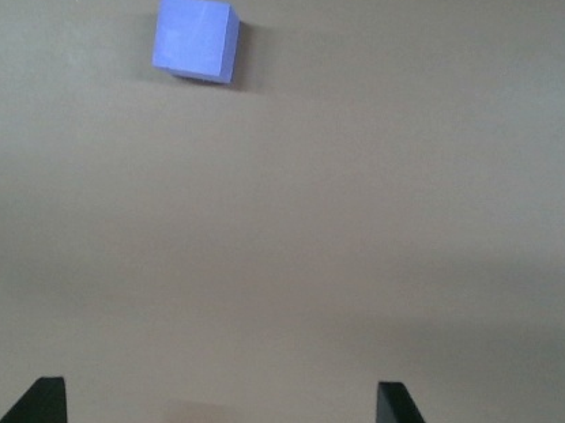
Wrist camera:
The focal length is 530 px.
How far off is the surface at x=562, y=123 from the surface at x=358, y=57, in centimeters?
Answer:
Straight line: 19.4 cm.
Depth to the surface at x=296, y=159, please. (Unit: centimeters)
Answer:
Maybe 50.0 cm.
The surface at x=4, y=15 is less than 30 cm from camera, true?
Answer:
No.
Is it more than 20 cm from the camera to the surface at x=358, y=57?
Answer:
Yes.
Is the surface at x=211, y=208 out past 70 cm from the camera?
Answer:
No.
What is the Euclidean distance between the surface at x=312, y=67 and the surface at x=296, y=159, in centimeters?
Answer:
Straight line: 8.7 cm.
